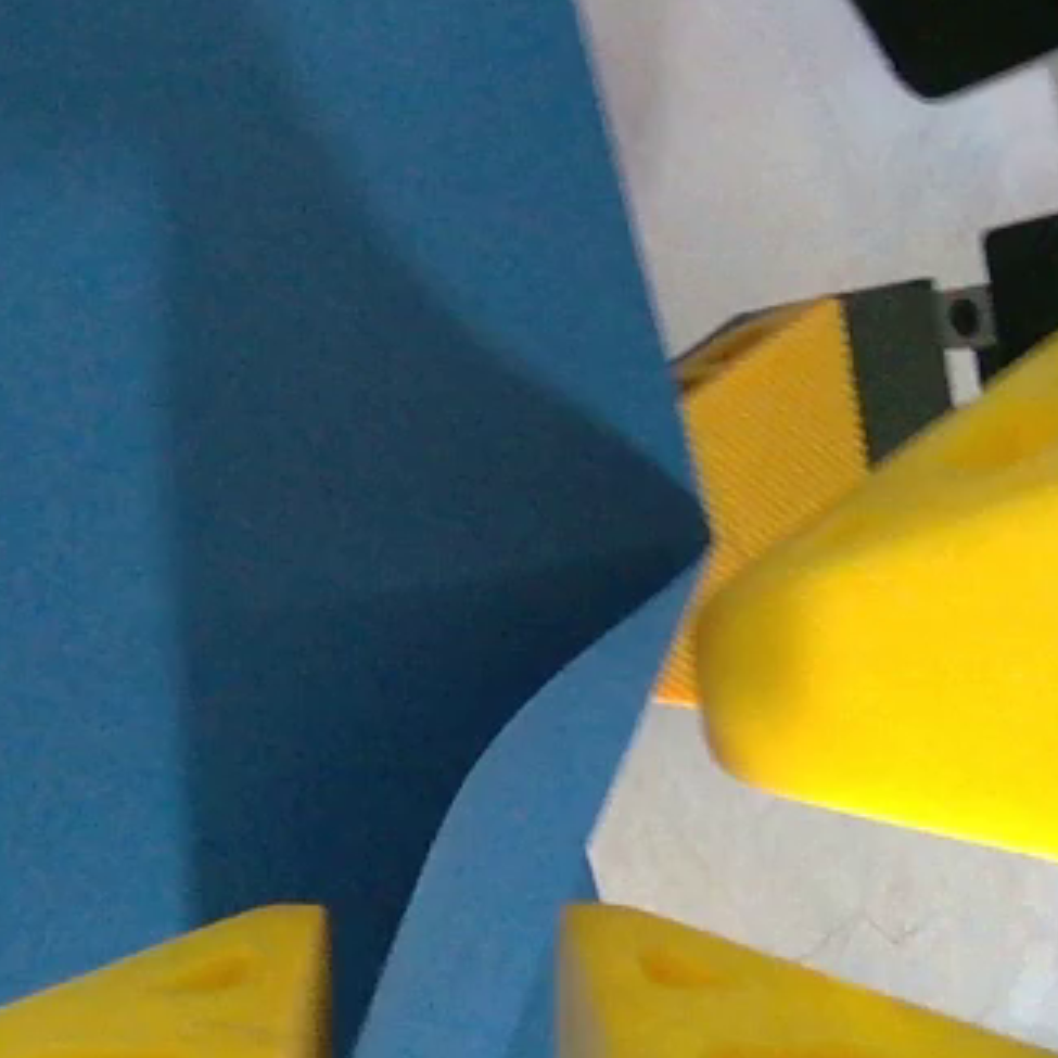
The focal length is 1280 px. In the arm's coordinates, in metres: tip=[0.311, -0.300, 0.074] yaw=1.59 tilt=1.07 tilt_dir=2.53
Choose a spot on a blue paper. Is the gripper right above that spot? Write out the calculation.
Blue paper: pixel (164, 122)
Where the gripper would land: (61, 967)
Gap right in the picture ≈ -0.007 m, after correcting for the viewing angle (in raw pixels, the point is right of the landing spot)
Gap up in the picture ≈ 0.085 m
Picture right, in the arm's axes = (cos(yaw), sin(yaw)) = (cos(1.59), sin(1.59)) = (-0.019, 1.000)
Picture up, in the arm's axes = (-sin(yaw), cos(yaw)) = (-1.000, -0.019)
Move = gap right * picture right + gap up * picture up = -0.007 * (-0.019, 1.000) + 0.085 * (-1.000, -0.019) = (-0.085, -0.009) m
Target = tip + move = (0.311, -0.300) + (-0.085, -0.009) = (0.226, -0.309) m
Length of the move = sqrt((-0.085)^2 + (-0.009)^2) = 0.085 m
Lined up (within 0.02 m)? 0.085 >= 0.02, so no
